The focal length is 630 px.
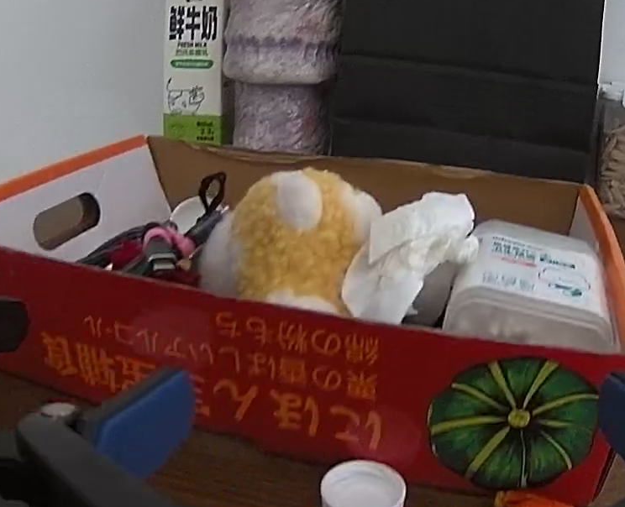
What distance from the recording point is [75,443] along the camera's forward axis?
0.265ft

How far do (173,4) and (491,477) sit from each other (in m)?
0.63

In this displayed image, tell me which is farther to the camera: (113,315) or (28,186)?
(28,186)

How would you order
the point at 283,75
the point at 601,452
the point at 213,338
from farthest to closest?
the point at 283,75 → the point at 213,338 → the point at 601,452

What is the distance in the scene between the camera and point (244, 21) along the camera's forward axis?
2.050 ft

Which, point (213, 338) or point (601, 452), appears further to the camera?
point (213, 338)

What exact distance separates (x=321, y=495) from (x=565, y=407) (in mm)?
91

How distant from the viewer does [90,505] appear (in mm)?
68

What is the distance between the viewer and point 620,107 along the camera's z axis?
1.703 feet

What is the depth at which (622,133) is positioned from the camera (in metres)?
0.53

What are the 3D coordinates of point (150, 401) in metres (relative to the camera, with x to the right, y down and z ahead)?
(-0.030, 0.027, 0.110)

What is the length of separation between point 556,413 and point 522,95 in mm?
421

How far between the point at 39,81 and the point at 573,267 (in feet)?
3.02

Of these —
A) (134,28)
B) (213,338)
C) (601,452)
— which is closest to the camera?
(601,452)

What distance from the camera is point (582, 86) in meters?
0.52

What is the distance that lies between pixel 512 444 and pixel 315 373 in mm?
74

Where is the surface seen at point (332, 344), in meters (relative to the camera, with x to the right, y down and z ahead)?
(0.006, 0.031, 0.211)

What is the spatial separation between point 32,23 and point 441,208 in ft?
2.95

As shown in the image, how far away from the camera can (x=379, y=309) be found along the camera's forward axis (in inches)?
8.43

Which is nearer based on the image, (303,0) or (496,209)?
(496,209)

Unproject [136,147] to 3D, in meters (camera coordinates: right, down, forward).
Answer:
(-0.135, -0.079, 0.459)

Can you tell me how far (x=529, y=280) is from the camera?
0.741 feet

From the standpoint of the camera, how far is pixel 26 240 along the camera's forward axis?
344mm
